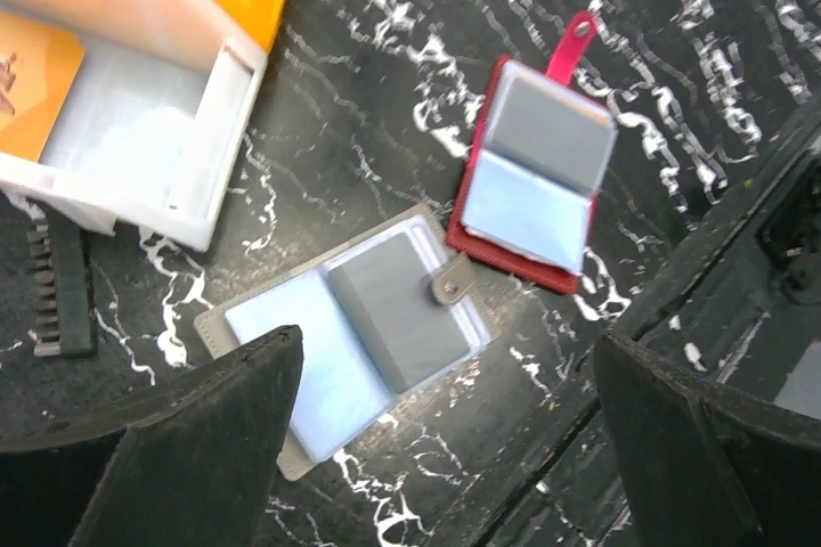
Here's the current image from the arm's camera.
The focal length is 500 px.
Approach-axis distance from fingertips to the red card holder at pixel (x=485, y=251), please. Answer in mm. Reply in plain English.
Roughly 146 mm ahead of the tips.

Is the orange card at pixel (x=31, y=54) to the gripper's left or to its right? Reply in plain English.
The answer is left.

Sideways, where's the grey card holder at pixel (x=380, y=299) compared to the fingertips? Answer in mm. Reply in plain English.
Looks like 42 mm to the left.

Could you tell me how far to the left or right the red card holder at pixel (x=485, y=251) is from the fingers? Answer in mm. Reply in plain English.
23 mm to the right to line up with the red card holder at pixel (x=485, y=251).

